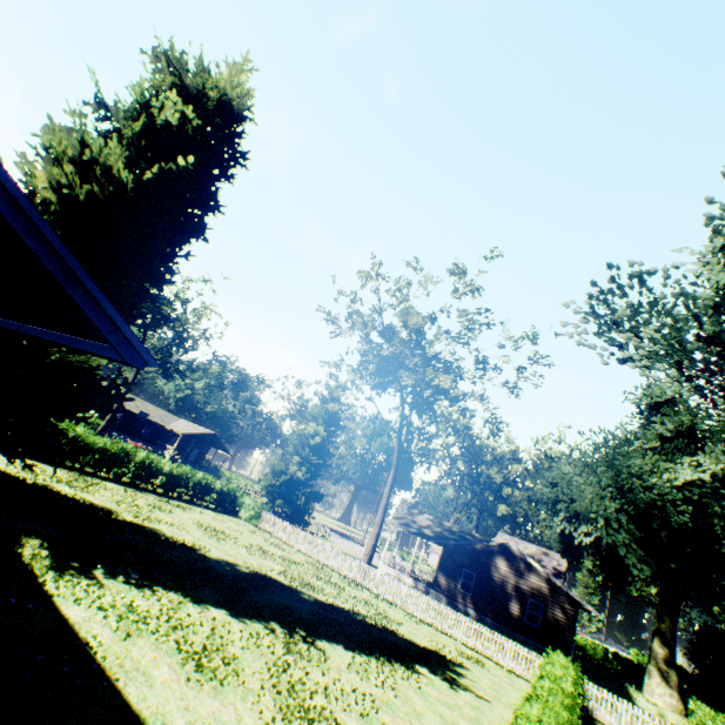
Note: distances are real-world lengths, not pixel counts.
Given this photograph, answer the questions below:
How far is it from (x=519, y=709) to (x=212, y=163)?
71.3ft

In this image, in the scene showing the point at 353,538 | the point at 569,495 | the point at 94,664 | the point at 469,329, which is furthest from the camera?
the point at 353,538

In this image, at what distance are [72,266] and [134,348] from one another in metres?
0.93

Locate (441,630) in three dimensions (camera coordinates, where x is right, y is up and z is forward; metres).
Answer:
(4.62, -15.71, 22.24)

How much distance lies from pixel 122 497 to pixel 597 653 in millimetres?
52067

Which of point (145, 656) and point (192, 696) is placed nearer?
point (192, 696)

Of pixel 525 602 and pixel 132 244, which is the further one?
pixel 525 602

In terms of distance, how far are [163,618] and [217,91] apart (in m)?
19.4

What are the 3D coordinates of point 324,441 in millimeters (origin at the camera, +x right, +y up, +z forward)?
(-3927, -8257, 39481)

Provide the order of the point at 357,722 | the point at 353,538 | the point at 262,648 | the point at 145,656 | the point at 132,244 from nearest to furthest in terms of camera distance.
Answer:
the point at 145,656 < the point at 357,722 < the point at 262,648 < the point at 132,244 < the point at 353,538

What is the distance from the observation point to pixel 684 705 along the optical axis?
3060 cm

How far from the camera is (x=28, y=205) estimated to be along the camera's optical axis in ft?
9.87

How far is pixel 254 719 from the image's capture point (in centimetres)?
701

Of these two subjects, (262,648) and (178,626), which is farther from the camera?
(262,648)

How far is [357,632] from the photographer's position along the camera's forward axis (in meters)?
14.9

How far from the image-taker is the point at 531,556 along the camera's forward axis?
2523 inches

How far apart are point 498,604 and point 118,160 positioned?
35.4 metres

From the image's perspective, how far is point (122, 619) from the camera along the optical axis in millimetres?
8304

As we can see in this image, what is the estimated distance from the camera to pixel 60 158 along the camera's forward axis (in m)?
12.4

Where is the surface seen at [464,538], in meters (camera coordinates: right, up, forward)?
(9.38, -16.16, 34.69)

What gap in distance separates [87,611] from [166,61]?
64.3ft

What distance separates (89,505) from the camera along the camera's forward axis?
15.8 meters

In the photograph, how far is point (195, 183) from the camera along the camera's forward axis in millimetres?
16028
